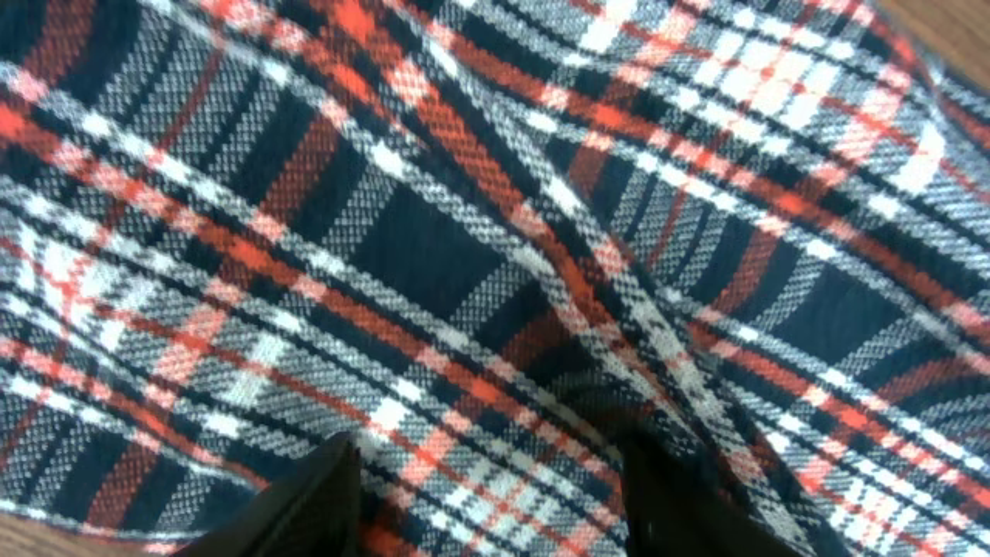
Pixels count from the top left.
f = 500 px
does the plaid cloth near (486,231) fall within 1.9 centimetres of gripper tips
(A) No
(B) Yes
A
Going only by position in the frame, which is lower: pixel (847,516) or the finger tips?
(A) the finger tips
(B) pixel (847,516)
B
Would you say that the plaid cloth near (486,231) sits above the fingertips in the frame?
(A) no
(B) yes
B
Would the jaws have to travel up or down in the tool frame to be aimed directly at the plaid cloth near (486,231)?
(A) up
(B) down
A
